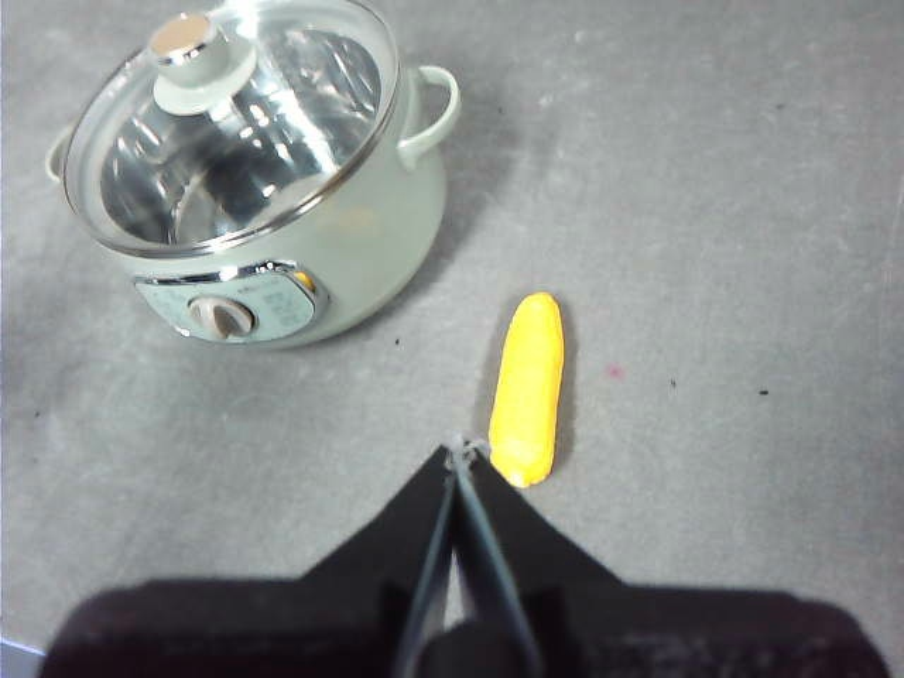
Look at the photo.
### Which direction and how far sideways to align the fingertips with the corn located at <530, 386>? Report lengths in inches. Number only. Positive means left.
-1.7

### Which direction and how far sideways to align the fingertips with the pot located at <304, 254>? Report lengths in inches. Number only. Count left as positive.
+3.8

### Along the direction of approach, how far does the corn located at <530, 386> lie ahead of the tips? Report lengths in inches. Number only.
9.5

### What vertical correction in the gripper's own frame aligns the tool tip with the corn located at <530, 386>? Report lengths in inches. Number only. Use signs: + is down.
+3.9

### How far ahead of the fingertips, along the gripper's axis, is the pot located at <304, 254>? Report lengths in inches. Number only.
10.3

